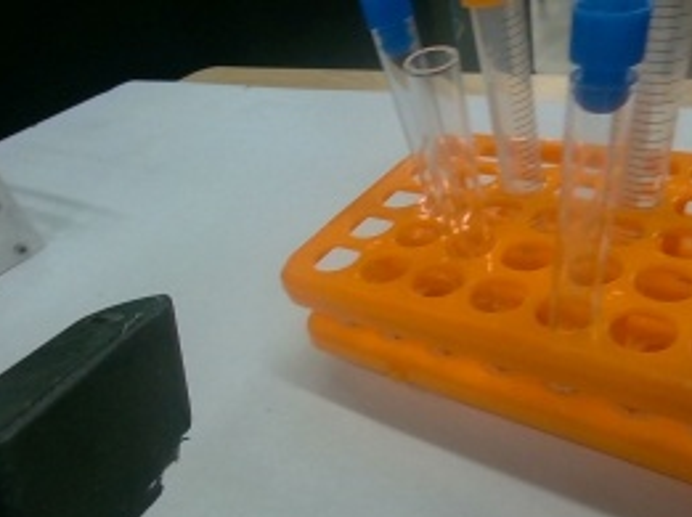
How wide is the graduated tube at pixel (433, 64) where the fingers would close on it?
0.7 inches.
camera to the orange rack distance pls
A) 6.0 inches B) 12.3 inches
A
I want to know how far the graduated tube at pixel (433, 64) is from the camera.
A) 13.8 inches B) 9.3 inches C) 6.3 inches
C
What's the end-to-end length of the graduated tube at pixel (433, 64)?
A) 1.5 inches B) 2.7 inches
B
